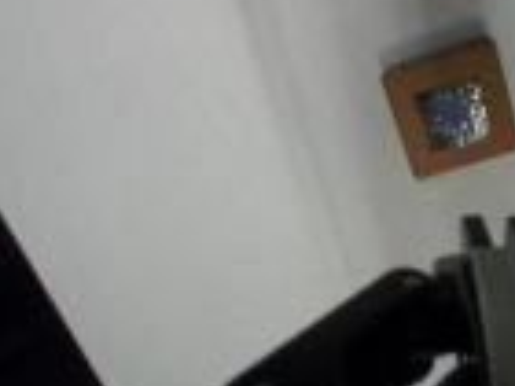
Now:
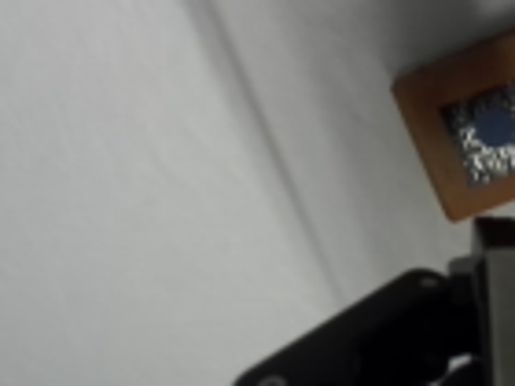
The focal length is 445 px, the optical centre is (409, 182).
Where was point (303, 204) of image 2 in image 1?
[309, 159]
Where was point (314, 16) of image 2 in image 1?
[330, 21]
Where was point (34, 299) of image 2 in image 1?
[94, 216]
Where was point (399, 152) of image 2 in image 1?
[384, 126]
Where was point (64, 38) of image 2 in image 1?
[145, 19]
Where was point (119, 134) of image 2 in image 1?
[177, 94]
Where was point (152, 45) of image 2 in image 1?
[210, 31]
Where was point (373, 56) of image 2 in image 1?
[371, 54]
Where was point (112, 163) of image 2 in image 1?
[168, 115]
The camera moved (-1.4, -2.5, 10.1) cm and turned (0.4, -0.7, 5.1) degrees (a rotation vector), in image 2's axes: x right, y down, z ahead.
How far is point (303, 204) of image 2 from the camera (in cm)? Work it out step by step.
Same point in image 1: (309, 159)
Lens distortion: small
Corrected for the turn = (309, 159) rotated by (-0.4, 0.7, -5.1) degrees = (313, 171)
Shift in y = 171 - 204 = -33 px
Pixels from centre = 171 - 182 = -11 px
Depth = (focal length × move down - pixels from centre × move ahead) / shift = (445 × (-2.5) - (-11) × 10.1) / (-33) = (-1112.5 - (-111.1)) / (-33) = -1001.4 / (-33) = 30.3 cm
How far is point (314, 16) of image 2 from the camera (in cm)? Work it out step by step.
Same point in image 1: (330, 21)
Lens distortion: small
Corrected for the turn = (330, 21) rotated by (-0.4, 0.7, -5.1) degrees = (322, 32)
Shift in y = 32 - 16 = 16 px
Pixels from centre = 32 - 182 = -150 px
Depth = (focal length × move down - pixels from centre × move ahead) / shift = (445 × (-2.5) - (-150) × 10.1) / 16 = (-1112.5 - (-1515)) / 16 = 402.5 / 16 = 25.2 cm
